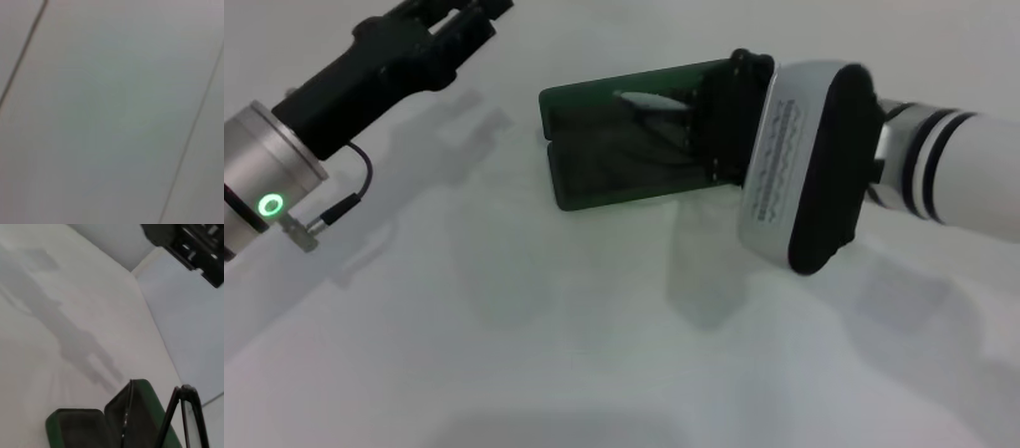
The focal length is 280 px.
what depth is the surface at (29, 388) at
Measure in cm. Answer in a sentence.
The camera is 25.6 cm from the surface at (29, 388).
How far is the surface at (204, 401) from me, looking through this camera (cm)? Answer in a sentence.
Its depth is about 46.9 cm.
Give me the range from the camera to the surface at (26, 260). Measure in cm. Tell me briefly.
38.7 cm, roughly.
